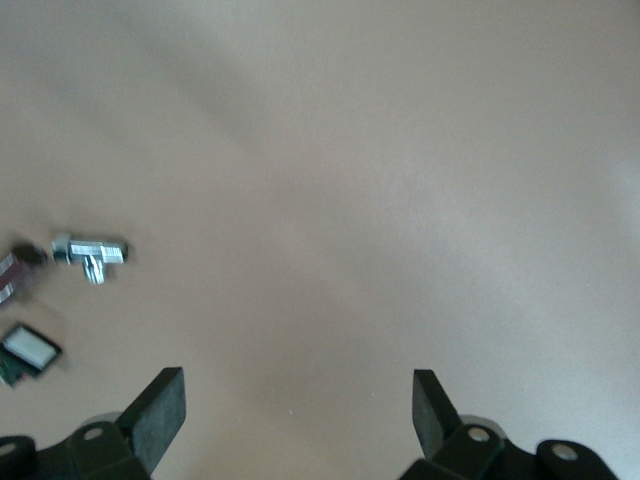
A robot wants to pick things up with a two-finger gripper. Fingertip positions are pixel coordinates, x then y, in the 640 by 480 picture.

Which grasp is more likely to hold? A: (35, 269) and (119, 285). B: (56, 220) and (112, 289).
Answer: B

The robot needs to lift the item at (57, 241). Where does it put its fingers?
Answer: [[95, 227], [96, 287]]

